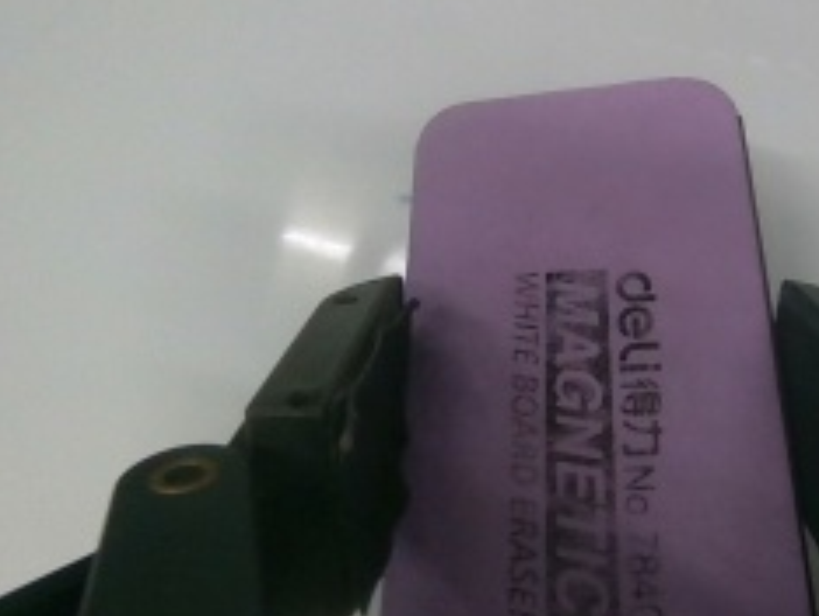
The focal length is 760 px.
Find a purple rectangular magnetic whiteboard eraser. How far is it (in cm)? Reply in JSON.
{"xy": [593, 596], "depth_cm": 7.8}
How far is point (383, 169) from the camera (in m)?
0.155
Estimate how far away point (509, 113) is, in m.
0.106
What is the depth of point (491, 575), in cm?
8.1
